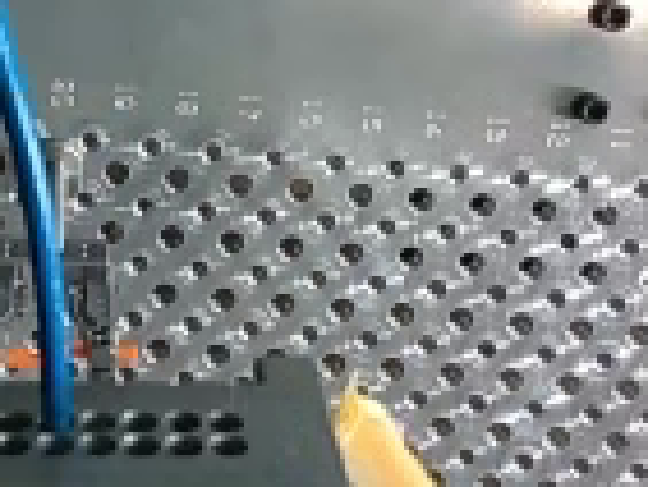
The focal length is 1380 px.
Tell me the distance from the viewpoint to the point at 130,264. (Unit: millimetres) 452
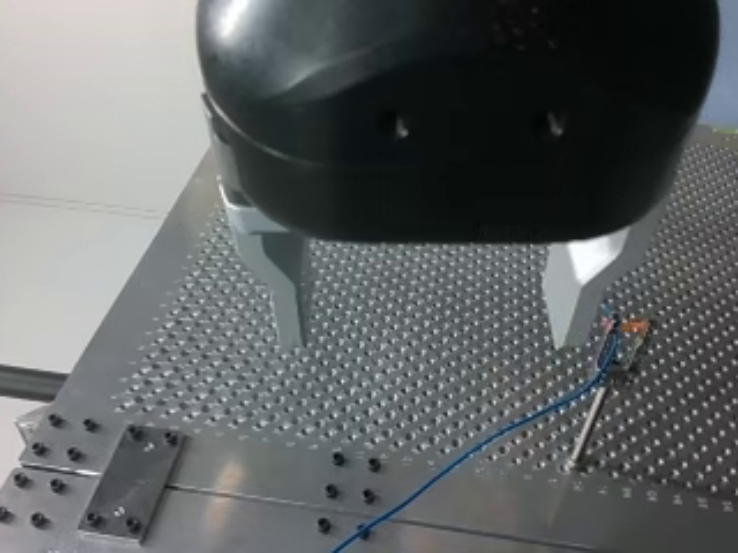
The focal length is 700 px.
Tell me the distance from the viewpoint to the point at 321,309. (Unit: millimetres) 714
